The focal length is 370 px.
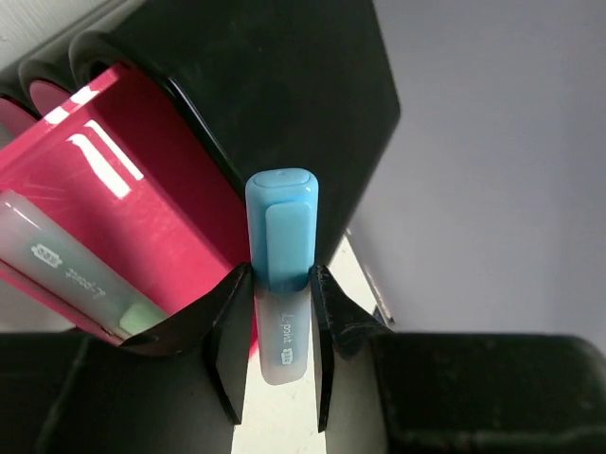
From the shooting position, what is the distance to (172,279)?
0.707ft

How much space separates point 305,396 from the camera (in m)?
0.596

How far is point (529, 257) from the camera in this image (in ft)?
1.735

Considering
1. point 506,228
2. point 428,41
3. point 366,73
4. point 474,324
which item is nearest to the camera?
point 366,73

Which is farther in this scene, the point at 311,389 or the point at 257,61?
the point at 311,389

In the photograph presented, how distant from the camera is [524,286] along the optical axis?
0.583 metres

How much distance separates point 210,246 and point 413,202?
39.9 centimetres

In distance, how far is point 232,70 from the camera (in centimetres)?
17.0

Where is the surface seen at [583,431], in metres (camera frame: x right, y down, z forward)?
(0.023, 0.016, 0.029)

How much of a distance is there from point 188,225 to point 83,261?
6.5 centimetres

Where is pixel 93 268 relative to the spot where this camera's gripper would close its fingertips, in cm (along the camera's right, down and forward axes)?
(-8.7, 0.0, 1.9)

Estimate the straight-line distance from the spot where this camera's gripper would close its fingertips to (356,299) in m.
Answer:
0.601

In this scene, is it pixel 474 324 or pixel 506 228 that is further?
pixel 474 324

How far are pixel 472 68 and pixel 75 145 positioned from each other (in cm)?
36.5

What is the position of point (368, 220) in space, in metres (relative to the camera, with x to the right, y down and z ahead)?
(0.125, -0.017, 0.640)

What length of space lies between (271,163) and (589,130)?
35.0cm

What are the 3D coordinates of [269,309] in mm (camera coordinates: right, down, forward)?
(-11, 32, 148)

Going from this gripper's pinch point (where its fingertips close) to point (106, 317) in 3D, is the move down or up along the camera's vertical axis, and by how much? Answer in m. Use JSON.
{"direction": "down", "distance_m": 0.024}

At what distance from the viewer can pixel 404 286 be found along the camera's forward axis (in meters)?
0.751

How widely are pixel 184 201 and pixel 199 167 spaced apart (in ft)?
0.100

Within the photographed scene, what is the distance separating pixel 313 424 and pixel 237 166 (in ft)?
1.893

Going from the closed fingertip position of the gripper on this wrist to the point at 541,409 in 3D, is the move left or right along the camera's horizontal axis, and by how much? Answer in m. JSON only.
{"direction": "right", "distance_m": 0.025}

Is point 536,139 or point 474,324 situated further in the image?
point 474,324

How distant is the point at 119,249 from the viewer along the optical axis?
188mm

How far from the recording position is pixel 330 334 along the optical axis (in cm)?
7.9

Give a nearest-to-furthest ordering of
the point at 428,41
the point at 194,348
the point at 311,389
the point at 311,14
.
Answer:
1. the point at 194,348
2. the point at 311,14
3. the point at 428,41
4. the point at 311,389

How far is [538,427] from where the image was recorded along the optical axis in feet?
0.096
